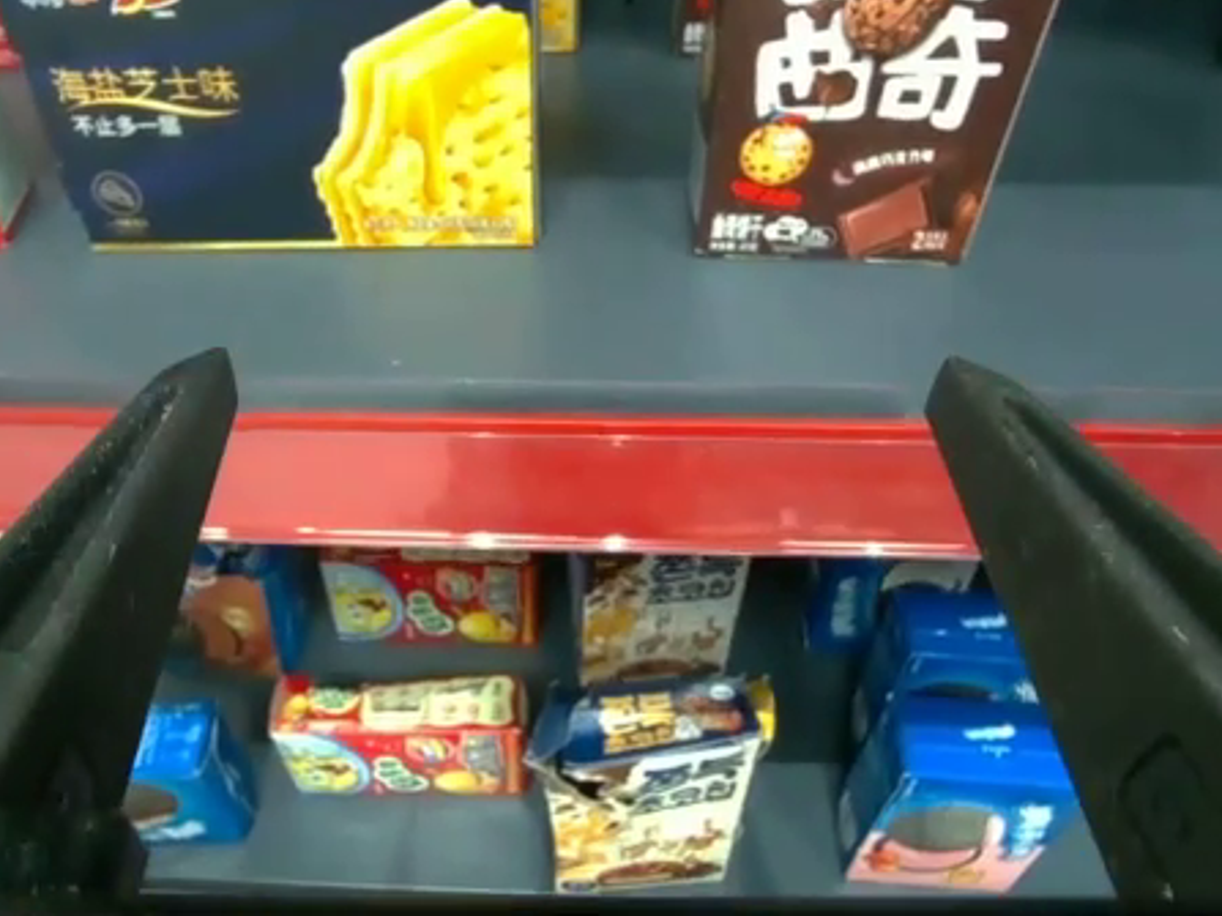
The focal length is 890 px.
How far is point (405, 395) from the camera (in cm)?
26.3
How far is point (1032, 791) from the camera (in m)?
0.45
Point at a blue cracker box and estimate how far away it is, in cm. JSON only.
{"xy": [282, 72], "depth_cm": 27.4}
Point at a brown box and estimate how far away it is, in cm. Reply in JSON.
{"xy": [878, 25], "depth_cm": 25.2}
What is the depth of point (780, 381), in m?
0.26
